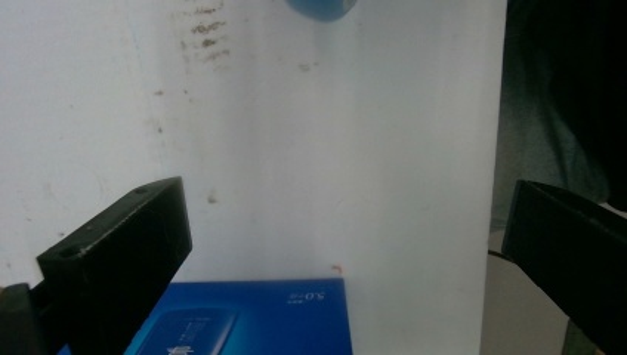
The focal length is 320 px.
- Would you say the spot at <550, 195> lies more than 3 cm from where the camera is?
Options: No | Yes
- Yes
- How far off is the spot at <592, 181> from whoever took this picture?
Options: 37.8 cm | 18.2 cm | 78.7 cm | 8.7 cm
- 37.8 cm
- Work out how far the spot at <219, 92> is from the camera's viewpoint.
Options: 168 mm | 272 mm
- 272 mm
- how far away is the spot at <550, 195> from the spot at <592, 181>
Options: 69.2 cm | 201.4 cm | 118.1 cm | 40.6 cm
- 40.6 cm
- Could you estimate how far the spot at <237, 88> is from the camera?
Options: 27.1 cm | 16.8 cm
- 27.1 cm
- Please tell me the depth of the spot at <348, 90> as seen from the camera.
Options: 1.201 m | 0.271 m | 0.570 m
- 0.271 m
